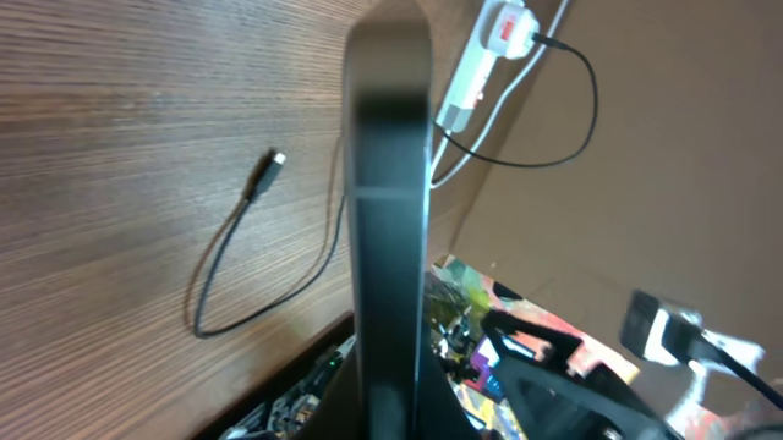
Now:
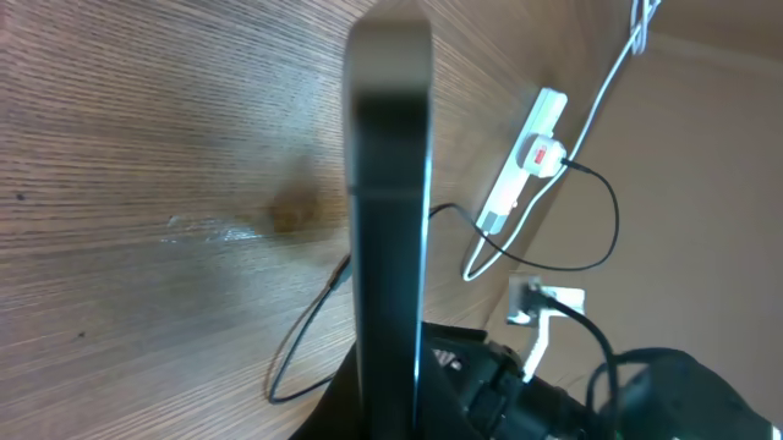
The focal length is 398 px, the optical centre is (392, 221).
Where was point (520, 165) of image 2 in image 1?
[484, 45]
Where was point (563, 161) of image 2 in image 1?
[537, 38]
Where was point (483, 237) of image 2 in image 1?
[446, 137]
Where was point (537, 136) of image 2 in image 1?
[504, 5]
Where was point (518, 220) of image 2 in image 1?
[487, 116]
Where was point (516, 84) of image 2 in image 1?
out of view
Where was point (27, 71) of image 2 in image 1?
out of view
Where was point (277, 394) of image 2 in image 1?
[204, 328]
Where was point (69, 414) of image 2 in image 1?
out of view
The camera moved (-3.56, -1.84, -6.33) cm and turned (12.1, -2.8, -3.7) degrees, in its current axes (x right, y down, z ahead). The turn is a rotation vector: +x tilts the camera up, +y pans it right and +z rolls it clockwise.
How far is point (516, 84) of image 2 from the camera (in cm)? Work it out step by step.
Same point in image 1: out of view, so can't triangulate
Depth by eye ≈ 44.0 cm
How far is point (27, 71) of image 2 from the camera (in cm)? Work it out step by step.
Same point in image 1: out of view, so can't triangulate
Depth by eye ≈ 13.3 cm
